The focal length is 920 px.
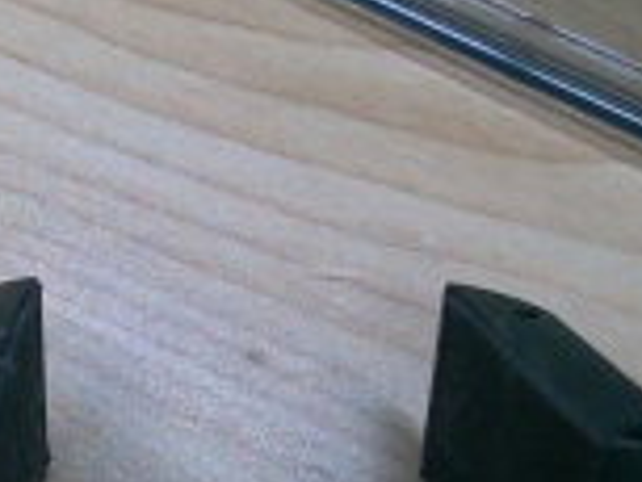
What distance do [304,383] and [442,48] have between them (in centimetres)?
6.5

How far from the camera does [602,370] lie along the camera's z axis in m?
0.08

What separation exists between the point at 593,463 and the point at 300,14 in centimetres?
10.1

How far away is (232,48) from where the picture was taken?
5.82 inches

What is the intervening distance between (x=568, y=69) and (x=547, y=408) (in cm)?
8.9

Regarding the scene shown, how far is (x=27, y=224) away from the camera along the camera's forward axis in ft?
0.40

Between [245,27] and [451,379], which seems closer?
[451,379]

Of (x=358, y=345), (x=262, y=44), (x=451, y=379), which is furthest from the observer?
(x=262, y=44)

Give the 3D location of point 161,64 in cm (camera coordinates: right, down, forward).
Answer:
(-2.5, -2.7, 14.4)

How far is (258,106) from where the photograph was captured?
0.464 feet

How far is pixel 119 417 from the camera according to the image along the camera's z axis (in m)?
0.11

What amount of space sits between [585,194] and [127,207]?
0.07 meters

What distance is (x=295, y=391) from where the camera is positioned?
115 millimetres

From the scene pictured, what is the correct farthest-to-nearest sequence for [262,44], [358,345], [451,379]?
[262,44]
[358,345]
[451,379]

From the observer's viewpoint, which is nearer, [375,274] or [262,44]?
[375,274]

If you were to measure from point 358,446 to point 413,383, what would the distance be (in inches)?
0.46

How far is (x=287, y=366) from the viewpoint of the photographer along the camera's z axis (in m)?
0.12

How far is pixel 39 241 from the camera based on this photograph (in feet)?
0.40

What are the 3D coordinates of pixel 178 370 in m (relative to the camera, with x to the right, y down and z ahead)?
(-0.018, 0.017, 0.114)

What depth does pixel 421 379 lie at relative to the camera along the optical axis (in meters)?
0.12

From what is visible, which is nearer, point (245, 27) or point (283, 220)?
point (283, 220)

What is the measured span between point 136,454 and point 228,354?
1.8 cm

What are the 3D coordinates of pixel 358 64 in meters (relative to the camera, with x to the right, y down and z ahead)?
(0.005, -0.027, 0.149)
